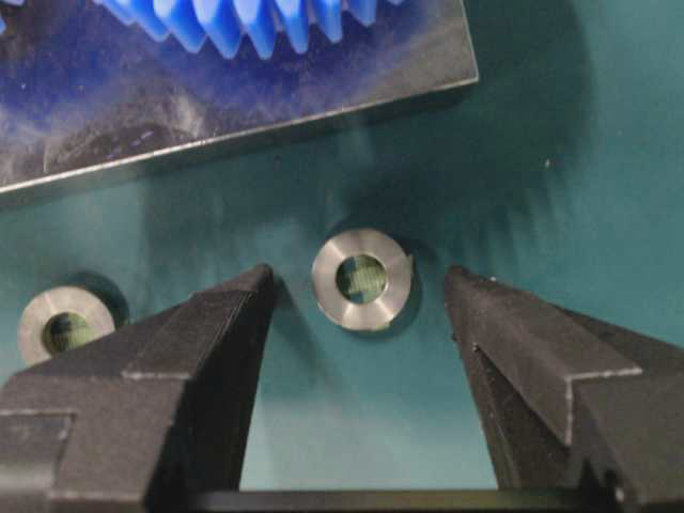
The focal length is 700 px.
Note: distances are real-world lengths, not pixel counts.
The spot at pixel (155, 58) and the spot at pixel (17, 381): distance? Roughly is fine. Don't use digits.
Nine centimetres.
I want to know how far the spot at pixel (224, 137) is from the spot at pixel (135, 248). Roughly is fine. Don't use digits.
Four centimetres.
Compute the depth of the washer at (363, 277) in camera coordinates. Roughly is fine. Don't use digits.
Seventeen centimetres.
